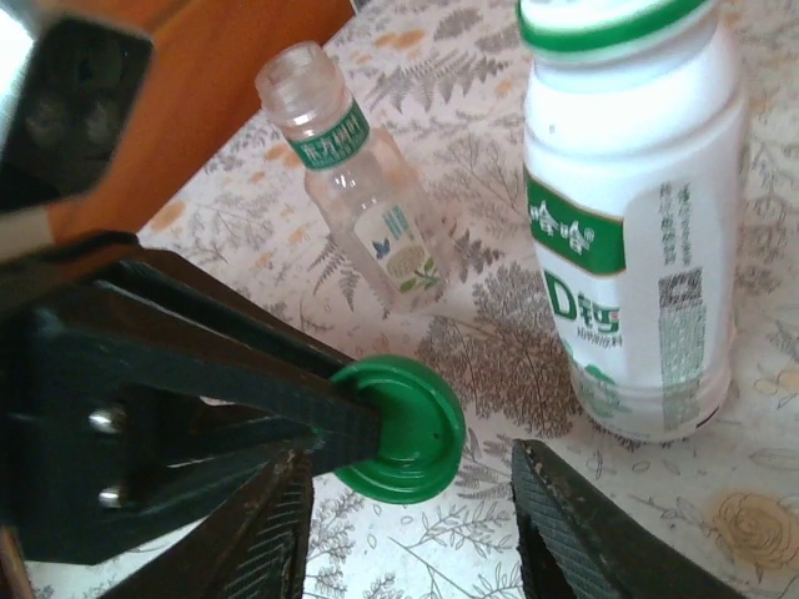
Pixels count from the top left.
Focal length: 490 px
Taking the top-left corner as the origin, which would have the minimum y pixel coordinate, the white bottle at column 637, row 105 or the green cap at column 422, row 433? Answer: The white bottle
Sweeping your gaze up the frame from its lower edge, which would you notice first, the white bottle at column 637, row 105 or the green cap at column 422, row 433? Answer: The green cap
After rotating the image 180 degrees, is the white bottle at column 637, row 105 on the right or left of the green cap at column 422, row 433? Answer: Left
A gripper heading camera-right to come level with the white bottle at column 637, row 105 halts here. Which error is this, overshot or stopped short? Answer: Stopped short
